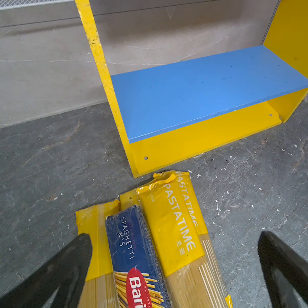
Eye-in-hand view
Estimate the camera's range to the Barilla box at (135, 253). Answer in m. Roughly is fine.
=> Around 0.31 m.
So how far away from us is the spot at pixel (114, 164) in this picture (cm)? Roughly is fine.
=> Around 47 cm.
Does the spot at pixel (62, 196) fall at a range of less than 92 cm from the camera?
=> Yes.
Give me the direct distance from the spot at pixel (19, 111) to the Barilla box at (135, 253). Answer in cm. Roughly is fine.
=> Around 54 cm.
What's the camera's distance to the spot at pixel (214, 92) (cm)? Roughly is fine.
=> Around 39 cm.
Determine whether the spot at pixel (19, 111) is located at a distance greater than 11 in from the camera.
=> Yes.
